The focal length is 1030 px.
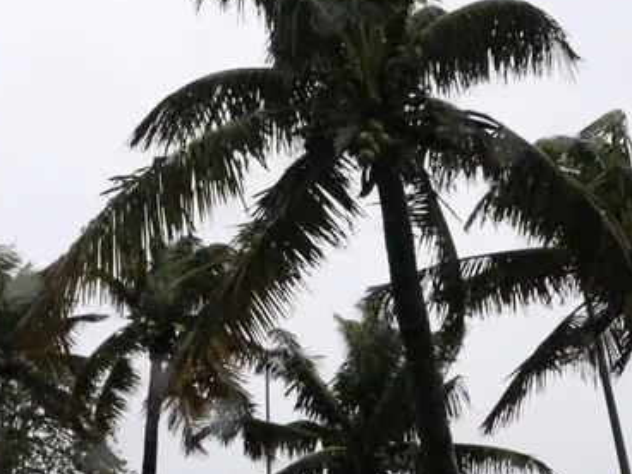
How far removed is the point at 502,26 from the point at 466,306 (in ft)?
10.8

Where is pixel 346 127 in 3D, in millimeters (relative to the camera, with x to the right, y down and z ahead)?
(260, -950, 8993)

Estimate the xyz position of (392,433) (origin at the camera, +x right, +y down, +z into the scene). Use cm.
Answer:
(136, 352, 1857)

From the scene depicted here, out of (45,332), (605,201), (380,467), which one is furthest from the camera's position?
(380,467)

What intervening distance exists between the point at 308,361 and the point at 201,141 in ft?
34.7

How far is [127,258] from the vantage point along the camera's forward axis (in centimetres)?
856

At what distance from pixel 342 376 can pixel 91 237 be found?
12.0 metres

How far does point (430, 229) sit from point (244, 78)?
2417 millimetres

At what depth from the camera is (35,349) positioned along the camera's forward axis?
924cm

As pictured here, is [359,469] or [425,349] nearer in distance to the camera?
[425,349]

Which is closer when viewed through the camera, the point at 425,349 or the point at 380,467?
the point at 425,349

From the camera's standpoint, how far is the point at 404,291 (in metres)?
8.98

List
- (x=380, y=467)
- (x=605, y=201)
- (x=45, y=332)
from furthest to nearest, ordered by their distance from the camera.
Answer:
(x=380, y=467) > (x=605, y=201) > (x=45, y=332)

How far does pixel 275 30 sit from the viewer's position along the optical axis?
31.0 feet

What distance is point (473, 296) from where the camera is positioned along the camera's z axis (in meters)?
12.9

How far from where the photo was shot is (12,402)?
27.7 m

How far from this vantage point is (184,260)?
17.7m

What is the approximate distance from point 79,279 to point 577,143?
7173 mm

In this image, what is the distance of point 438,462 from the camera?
848 cm

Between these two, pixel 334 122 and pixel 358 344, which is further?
pixel 358 344

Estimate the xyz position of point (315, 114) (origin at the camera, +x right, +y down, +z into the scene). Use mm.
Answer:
(-9, -1123, 9420)

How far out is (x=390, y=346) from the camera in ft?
65.5

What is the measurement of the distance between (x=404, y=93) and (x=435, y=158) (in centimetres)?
106
